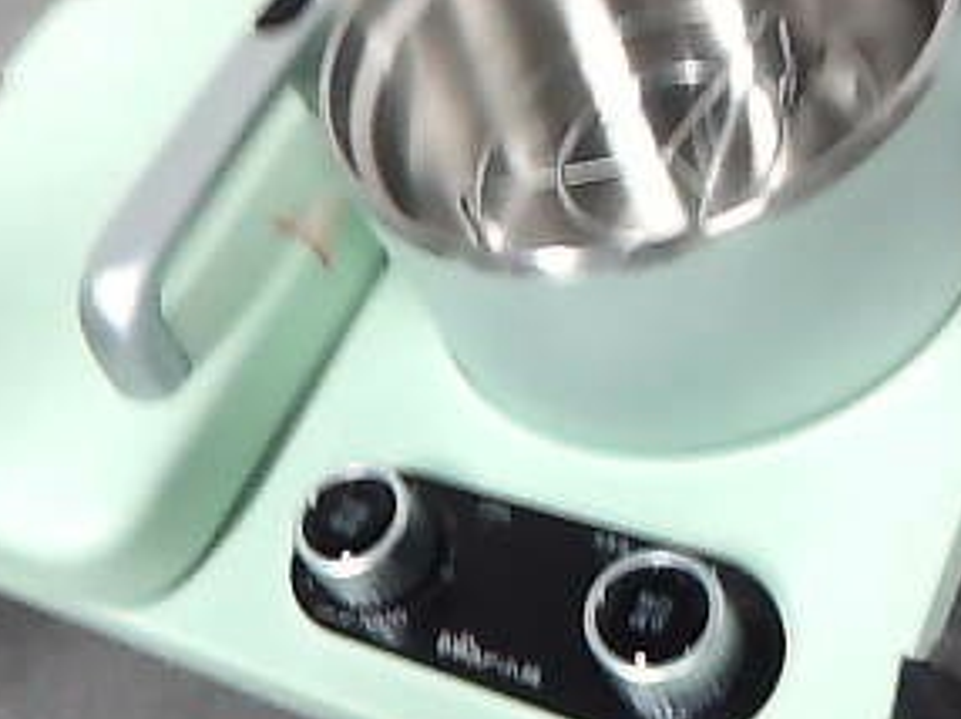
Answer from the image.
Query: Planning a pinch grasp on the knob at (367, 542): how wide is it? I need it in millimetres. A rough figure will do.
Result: 32 millimetres.
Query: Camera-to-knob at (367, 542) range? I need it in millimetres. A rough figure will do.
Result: 384 millimetres.
